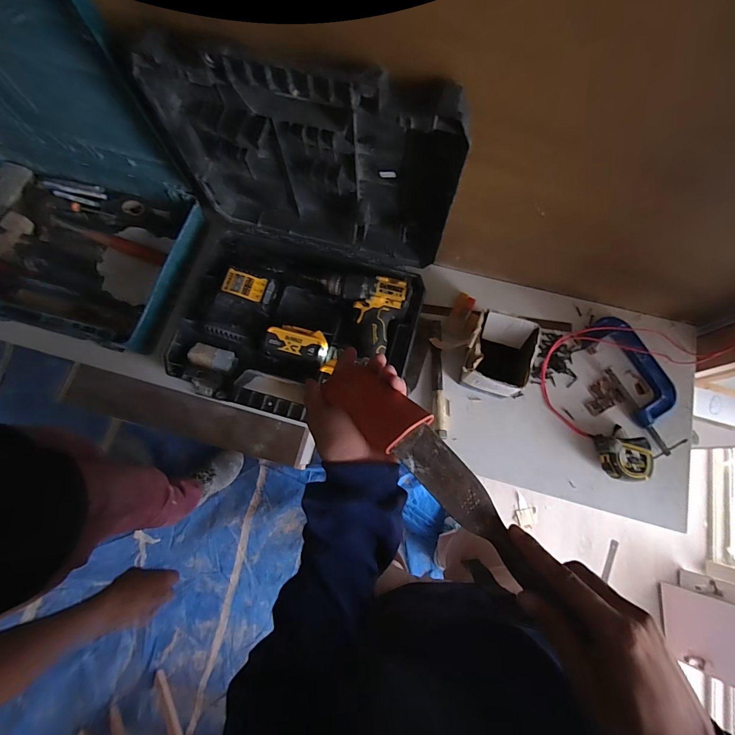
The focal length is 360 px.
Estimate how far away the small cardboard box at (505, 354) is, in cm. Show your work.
Opposite edges: (510, 316), (489, 394)
Real span: about 15.0 cm
Span in the image = sqrt((510 - 489)^2 + (394 - 316)^2) = 81 px
Distance from the camera = focal length * real span / span in the image = 360 * 15.0 / 81 = 66.7 cm
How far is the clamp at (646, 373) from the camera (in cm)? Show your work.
Opposite edges: (592, 322), (671, 450)
Real span: about 28.3 cm
Span in the image = sqrt((671 - 592)^2 + (450 - 322)^2) = 150 px
Distance from the camera = focal length * real span / span in the image = 360 * 28.3 / 150 = 67.9 cm
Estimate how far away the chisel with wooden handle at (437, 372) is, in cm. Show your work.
Opposite edges: (436, 321), (442, 438)
Real span: about 22.6 cm
Span in the image = sqrt((442 - 436)^2 + (438 - 321)^2) = 117 px
Distance from the camera = focal length * real span / span in the image = 360 * 22.6 / 117 = 69.5 cm
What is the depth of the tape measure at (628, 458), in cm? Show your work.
Opposite edges: (597, 458), (654, 458)
Real span: about 10.1 cm
Span in the image = 654 - 597 = 57 px
Distance from the camera = focal length * real span / span in the image = 360 * 10.1 / 57 = 63.8 cm
